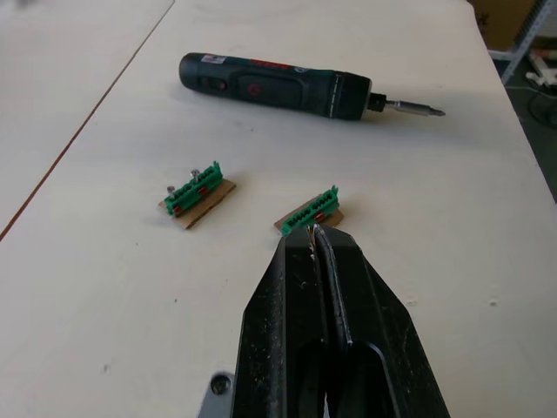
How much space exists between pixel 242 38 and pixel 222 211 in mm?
249

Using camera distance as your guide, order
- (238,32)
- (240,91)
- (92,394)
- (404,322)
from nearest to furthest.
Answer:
(404,322), (92,394), (240,91), (238,32)

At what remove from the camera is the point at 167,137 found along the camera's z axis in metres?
0.289

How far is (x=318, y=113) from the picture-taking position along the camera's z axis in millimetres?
304

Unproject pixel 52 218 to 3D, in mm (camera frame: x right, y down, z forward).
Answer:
(-157, 7, 236)

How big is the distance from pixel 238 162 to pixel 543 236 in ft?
0.763

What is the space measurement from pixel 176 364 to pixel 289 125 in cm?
20.7

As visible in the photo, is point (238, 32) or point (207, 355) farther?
point (238, 32)

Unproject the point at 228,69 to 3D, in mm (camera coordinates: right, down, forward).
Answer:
(-44, -121, 298)

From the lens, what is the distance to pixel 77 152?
27.5 cm

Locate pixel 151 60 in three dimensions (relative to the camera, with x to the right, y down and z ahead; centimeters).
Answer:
(-13.4, -15.7, 36.1)

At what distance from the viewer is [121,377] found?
177 mm

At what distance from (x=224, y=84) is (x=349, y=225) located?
0.167 m

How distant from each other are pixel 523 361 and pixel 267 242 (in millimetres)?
163

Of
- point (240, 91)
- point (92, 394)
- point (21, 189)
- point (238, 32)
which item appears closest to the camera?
point (92, 394)

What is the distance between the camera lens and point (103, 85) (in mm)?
330

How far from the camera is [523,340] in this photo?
0.642 ft

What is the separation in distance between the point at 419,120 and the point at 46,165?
32.0 cm

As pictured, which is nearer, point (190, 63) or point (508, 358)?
point (508, 358)

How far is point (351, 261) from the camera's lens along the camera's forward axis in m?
0.073

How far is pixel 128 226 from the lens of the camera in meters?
0.234

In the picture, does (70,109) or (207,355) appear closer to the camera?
(207,355)

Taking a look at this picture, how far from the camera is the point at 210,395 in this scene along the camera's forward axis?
0.396 ft
